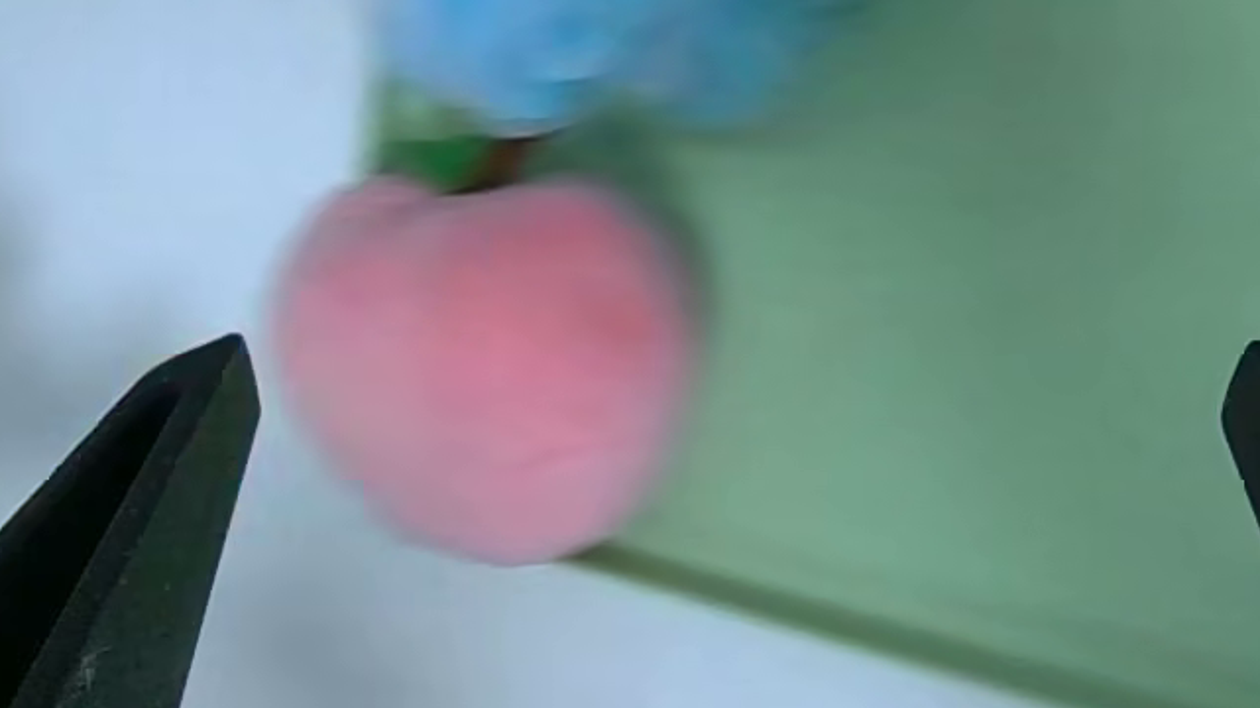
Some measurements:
> Give your best guess for how wide the peach is.
Approximately 10.5 cm.
> What's the camera depth reading for the peach?
Maybe 30.4 cm.
